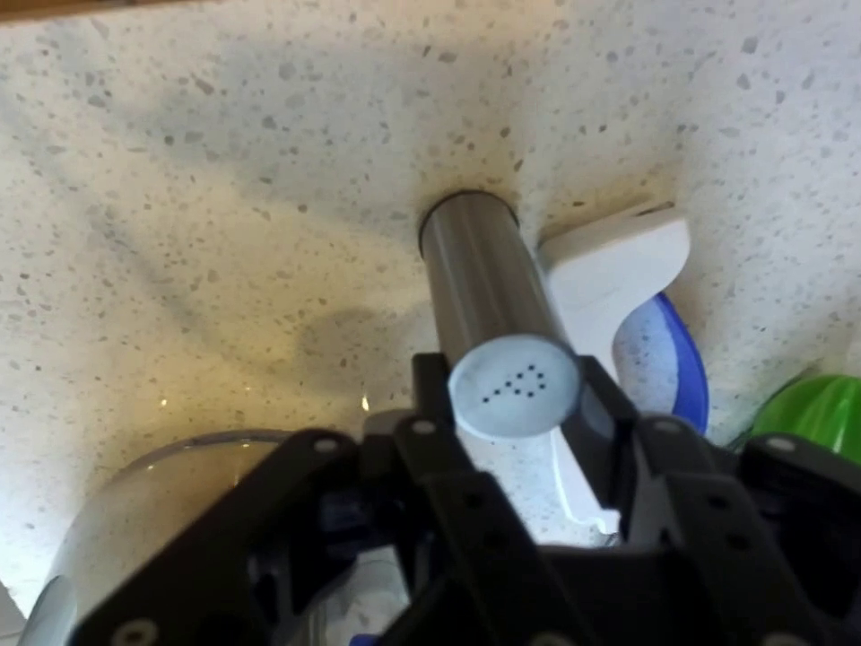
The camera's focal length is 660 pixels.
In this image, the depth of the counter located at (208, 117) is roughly 19.5 cm.
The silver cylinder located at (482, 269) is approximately 2.9 cm in width.
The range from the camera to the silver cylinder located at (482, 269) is 17.4 cm.
